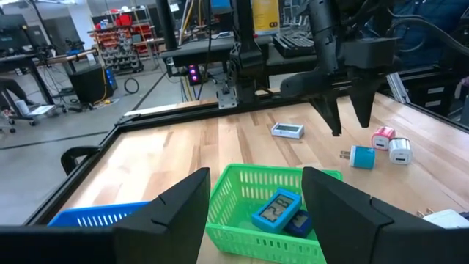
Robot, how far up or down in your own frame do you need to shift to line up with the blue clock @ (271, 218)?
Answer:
The blue clock @ (271, 218) is 12.9 centimetres down.
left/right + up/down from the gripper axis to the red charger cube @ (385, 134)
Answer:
You'd move 24.4 centimetres right and 8.3 centimetres down.
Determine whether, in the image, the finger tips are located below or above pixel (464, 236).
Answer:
In the image, the finger tips are above pixel (464, 236).
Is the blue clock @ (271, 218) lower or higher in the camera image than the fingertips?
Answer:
The blue clock @ (271, 218) is lower in the camera image.
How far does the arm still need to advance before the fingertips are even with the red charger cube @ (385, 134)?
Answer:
28.5 centimetres in the pointing direction.
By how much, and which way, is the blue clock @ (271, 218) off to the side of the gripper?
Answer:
2.9 centimetres right or so.
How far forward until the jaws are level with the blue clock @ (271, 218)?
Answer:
12.6 centimetres from the fingertips.
